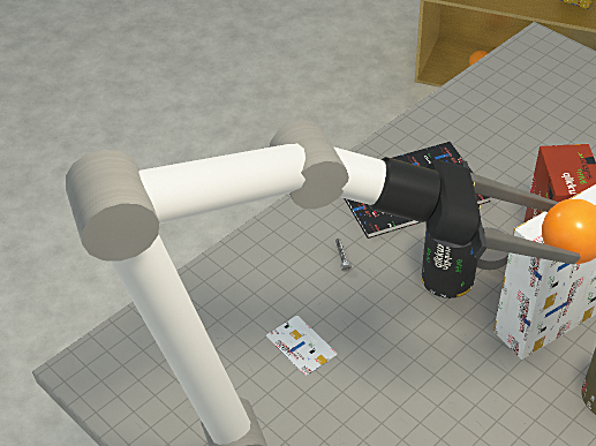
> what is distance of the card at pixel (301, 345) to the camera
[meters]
I'd estimate 1.22 m.
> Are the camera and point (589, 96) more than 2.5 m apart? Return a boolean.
False
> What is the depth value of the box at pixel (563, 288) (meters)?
1.12 m or so.
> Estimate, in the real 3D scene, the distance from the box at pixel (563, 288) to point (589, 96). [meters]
About 0.56 m.
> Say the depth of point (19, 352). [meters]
Approximately 2.29 m.
